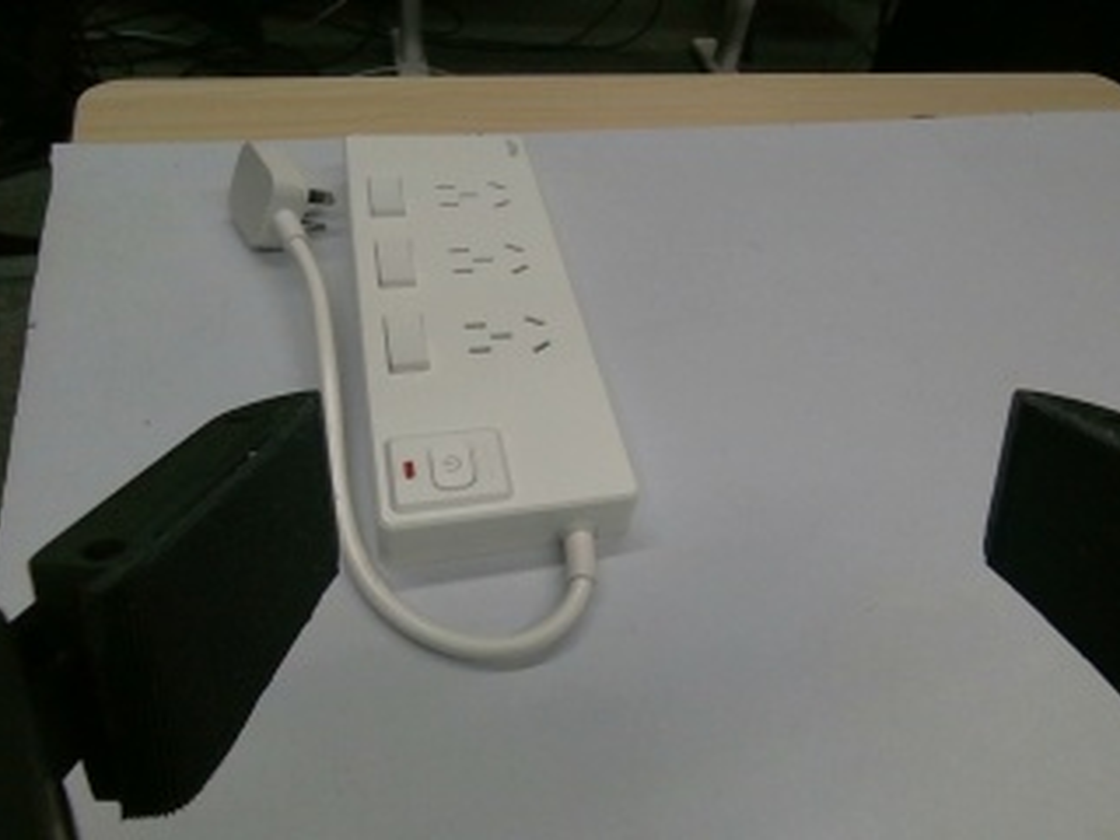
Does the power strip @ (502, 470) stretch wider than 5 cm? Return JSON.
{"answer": true}
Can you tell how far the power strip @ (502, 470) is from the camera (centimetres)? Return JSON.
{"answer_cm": 24.8}
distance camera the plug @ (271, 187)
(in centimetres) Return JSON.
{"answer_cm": 30.6}
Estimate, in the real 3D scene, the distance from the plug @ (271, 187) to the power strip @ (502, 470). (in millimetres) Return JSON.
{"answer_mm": 162}
